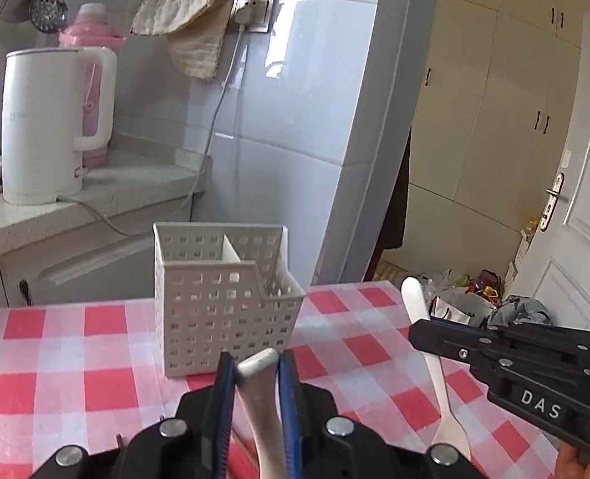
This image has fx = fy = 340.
estimated depth of point (485, 334) ... 16.7 centimeters
point (211, 245) depth from viewpoint ... 36.0 centimeters
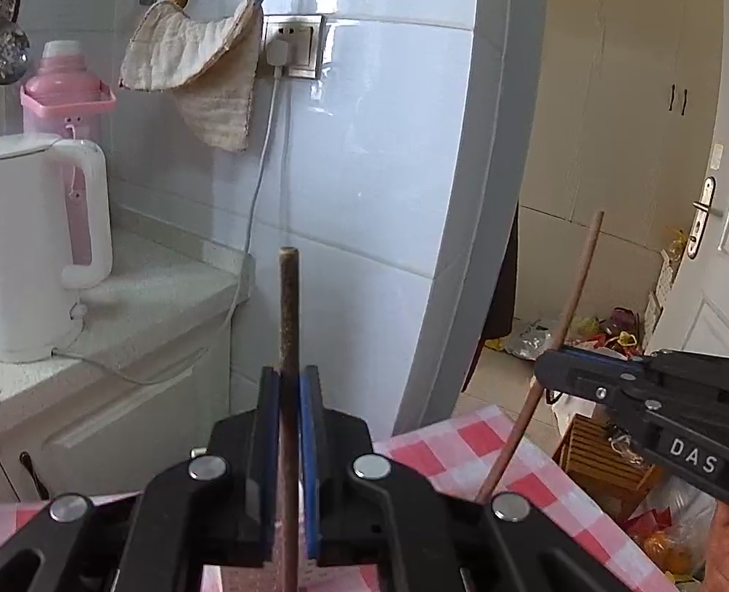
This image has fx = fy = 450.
estimated depth of point (88, 260) ... 44.4 centimeters
point (486, 115) depth from viewpoint ... 57.4 centimeters
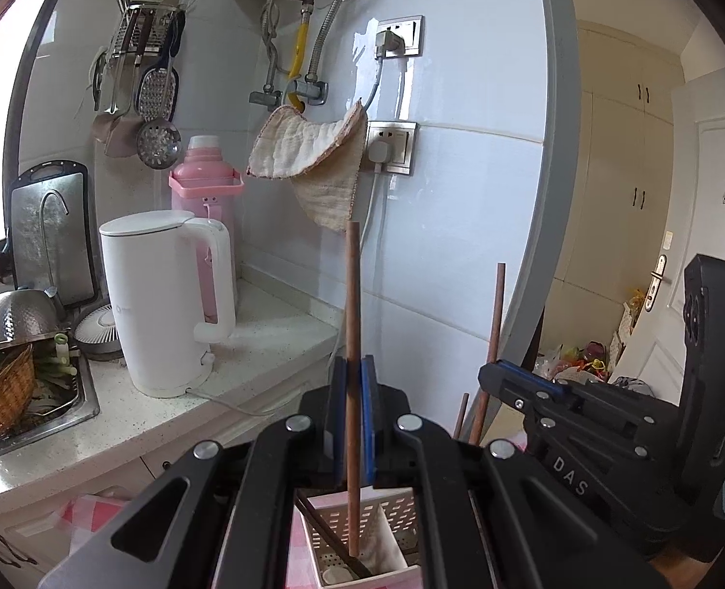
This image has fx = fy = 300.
estimated depth of point (598, 220) ... 152.4 centimeters
point (536, 90) depth from viewpoint ... 28.2 centimeters
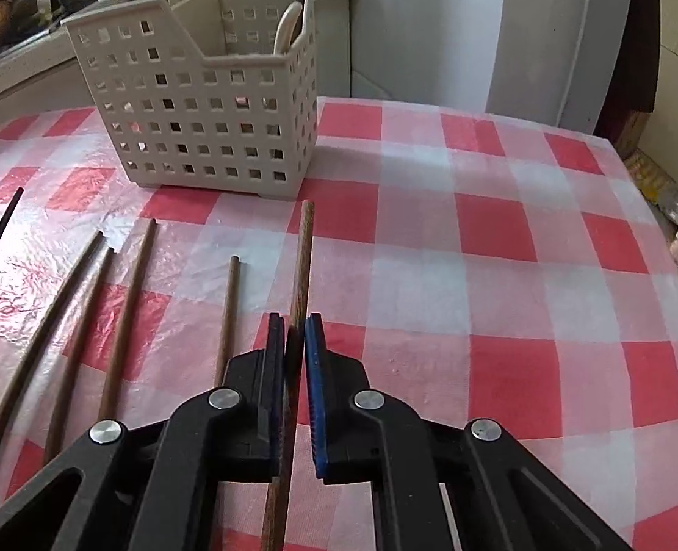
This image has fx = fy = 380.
estimated depth of point (428, 195) ... 26.0 centimeters
point (525, 36) depth from viewpoint ... 33.3 centimeters
